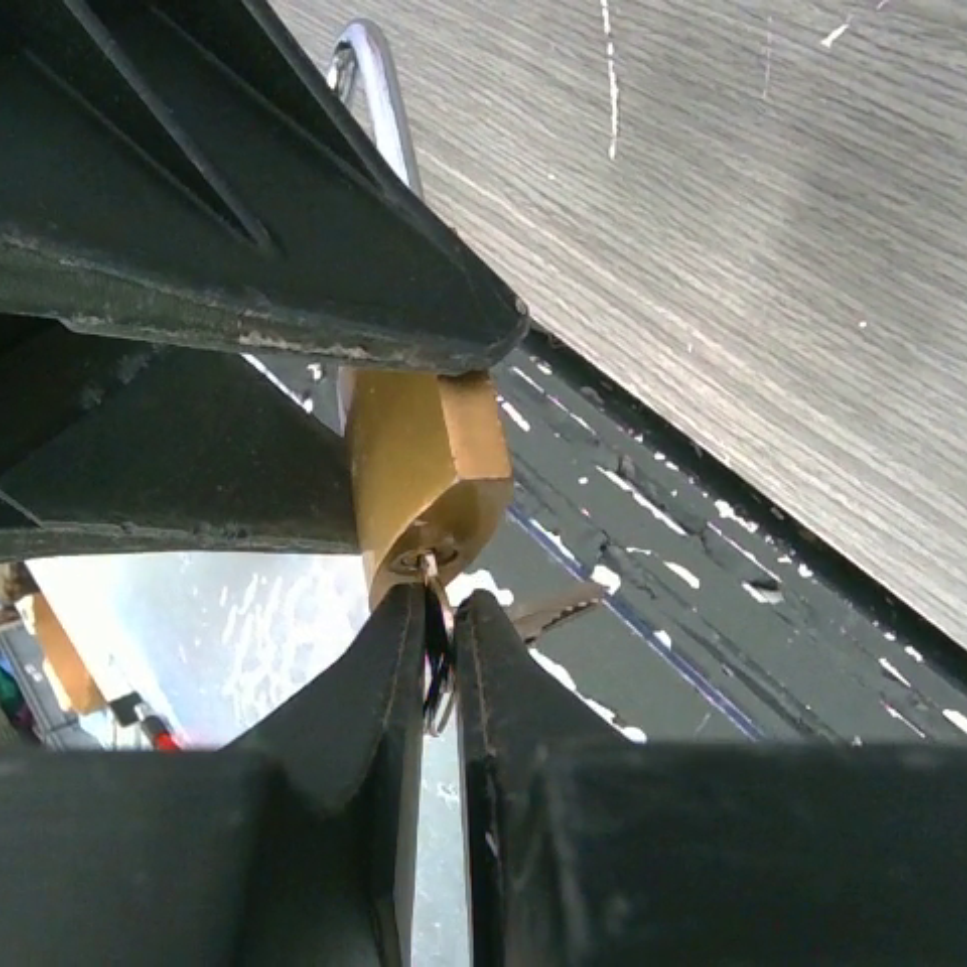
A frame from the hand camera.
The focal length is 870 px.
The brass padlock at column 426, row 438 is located 3.4cm from the end effector's fingertips.
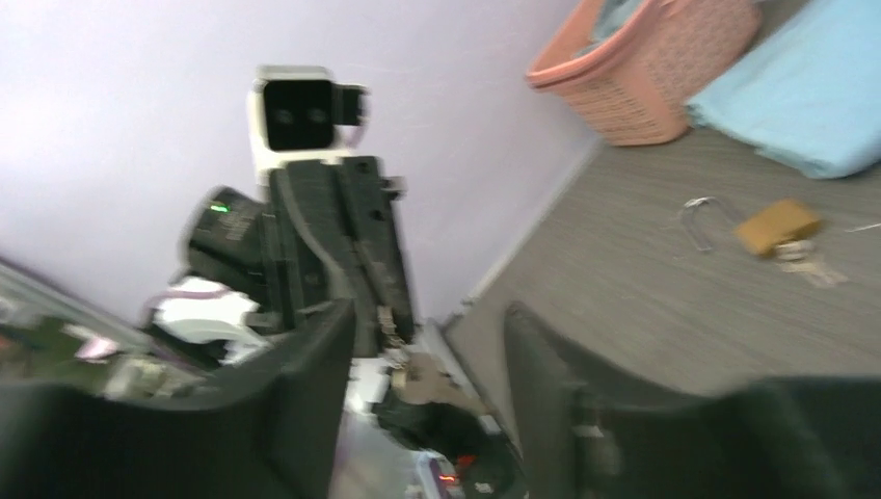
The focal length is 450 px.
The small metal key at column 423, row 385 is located 40.5cm from the end effector's fingertips.
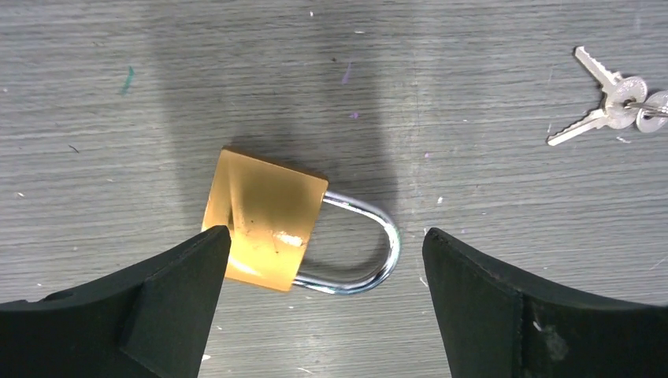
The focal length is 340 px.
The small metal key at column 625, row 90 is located 15.6cm from the end effector's fingertips.
